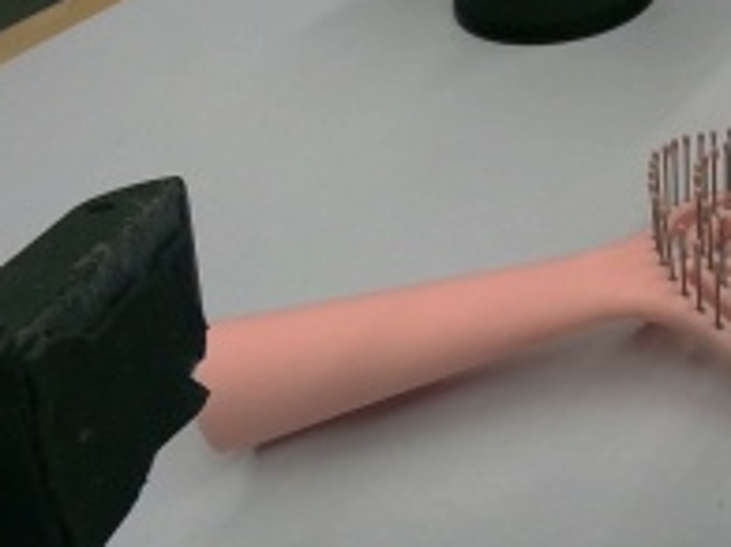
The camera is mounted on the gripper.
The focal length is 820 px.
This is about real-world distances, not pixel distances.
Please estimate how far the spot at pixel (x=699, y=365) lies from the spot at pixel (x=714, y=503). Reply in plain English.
Between the spot at pixel (x=699, y=365) and the spot at pixel (x=714, y=503), the distance is 3.5 cm.
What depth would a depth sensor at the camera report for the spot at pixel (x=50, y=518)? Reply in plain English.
In camera coordinates, the spot at pixel (x=50, y=518) has a depth of 7.5 cm.
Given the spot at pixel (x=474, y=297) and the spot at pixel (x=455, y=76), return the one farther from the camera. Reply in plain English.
Of the spot at pixel (x=474, y=297) and the spot at pixel (x=455, y=76), the more remote from the camera is the spot at pixel (x=455, y=76).
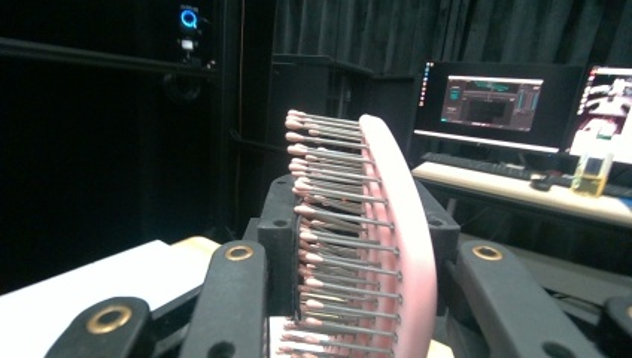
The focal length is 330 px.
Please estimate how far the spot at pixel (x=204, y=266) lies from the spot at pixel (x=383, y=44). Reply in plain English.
Between the spot at pixel (x=204, y=266) and the spot at pixel (x=383, y=44), the distance is 182.2 cm.
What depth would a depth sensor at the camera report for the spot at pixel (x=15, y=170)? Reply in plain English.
In camera coordinates, the spot at pixel (x=15, y=170) has a depth of 99.1 cm.
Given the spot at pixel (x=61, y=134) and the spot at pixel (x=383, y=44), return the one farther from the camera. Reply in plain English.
Of the spot at pixel (x=61, y=134) and the spot at pixel (x=383, y=44), the more remote from the camera is the spot at pixel (x=383, y=44).
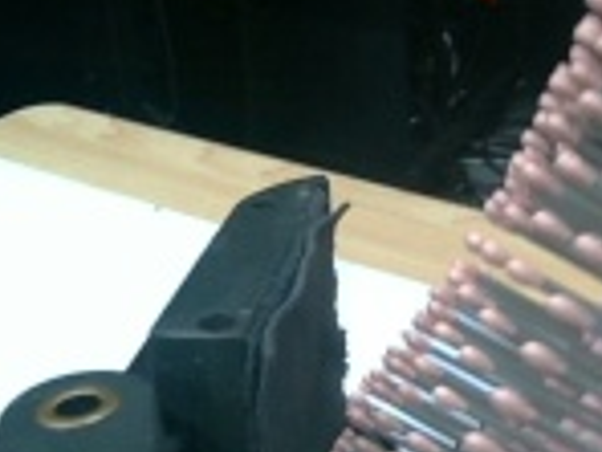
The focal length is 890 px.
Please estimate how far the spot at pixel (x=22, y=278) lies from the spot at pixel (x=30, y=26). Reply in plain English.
Between the spot at pixel (x=22, y=278) and the spot at pixel (x=30, y=26), the distance is 110.3 cm.
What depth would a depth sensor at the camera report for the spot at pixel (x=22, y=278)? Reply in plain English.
In camera coordinates, the spot at pixel (x=22, y=278) has a depth of 41.4 cm.
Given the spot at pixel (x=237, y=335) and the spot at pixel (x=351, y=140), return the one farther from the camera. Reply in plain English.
Of the spot at pixel (x=237, y=335) and the spot at pixel (x=351, y=140), the more remote from the camera is the spot at pixel (x=351, y=140).
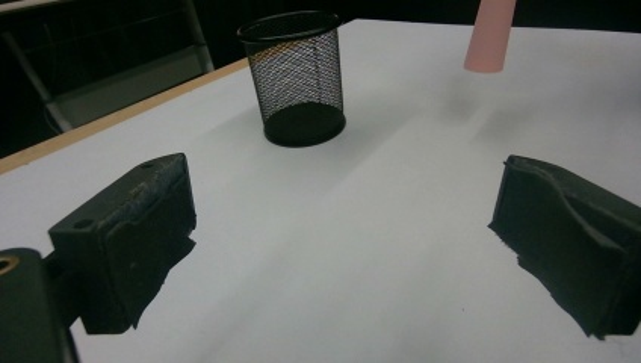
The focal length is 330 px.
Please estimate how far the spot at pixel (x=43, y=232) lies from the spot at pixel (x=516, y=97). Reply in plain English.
Between the spot at pixel (x=43, y=232) and the spot at pixel (x=516, y=97), the distance is 44.3 cm.
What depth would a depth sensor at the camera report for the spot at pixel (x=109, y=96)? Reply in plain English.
In camera coordinates, the spot at pixel (x=109, y=96) has a depth of 152.5 cm.
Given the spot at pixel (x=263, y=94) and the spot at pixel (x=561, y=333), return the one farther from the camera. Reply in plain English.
Of the spot at pixel (x=263, y=94) and the spot at pixel (x=561, y=333), the more remote from the camera is the spot at pixel (x=263, y=94).
